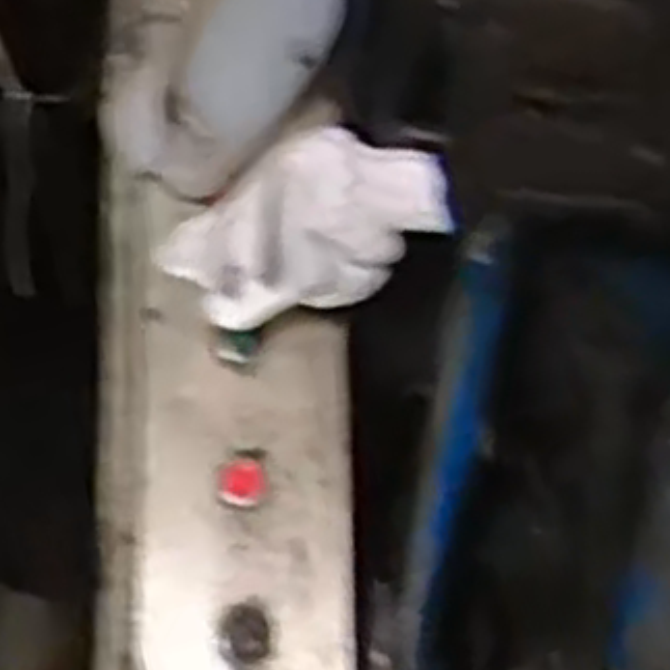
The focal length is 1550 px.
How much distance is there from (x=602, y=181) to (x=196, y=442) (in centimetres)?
30.8

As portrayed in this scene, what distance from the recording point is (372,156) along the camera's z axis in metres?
0.781

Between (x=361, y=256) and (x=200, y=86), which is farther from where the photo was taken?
(x=200, y=86)

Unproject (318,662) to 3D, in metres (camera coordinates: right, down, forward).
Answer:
(-0.010, 0.193, 0.930)

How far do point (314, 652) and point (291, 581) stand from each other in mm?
43

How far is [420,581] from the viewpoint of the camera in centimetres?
100.8

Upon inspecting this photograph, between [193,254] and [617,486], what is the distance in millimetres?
397

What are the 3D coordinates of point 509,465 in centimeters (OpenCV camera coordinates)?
(15.0, 11.2, 134.6)

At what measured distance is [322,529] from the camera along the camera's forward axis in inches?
37.37

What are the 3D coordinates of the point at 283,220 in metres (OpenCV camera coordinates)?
(-0.027, -0.060, 0.814)

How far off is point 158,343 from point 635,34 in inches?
14.55

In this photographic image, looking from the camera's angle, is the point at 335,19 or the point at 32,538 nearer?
the point at 335,19

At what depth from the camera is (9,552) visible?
172.7 cm

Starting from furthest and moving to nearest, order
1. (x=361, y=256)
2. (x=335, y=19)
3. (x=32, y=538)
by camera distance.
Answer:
(x=32, y=538) > (x=335, y=19) > (x=361, y=256)

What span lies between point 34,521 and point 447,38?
1082 mm

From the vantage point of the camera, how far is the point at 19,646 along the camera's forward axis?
1.713 meters

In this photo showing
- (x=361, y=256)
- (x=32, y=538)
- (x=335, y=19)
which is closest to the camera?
(x=361, y=256)

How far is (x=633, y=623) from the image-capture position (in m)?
0.982

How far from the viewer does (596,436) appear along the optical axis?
109.8 cm

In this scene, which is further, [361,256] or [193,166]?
[193,166]

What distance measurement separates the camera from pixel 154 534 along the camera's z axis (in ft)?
3.072

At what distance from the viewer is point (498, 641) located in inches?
52.93

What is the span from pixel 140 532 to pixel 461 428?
0.664 feet
